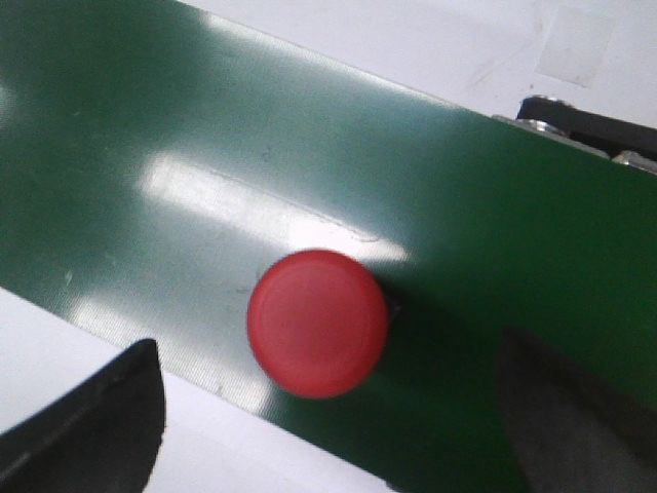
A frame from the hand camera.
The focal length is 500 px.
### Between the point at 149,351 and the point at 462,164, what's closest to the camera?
The point at 149,351.

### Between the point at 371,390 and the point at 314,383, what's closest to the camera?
The point at 314,383.

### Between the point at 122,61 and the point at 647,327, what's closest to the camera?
The point at 647,327.

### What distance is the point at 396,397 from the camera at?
20.1 centimetres.

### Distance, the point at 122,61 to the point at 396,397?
18.9 centimetres.

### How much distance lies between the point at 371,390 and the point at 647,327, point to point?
10.7 centimetres.

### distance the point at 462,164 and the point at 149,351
14.6 centimetres.

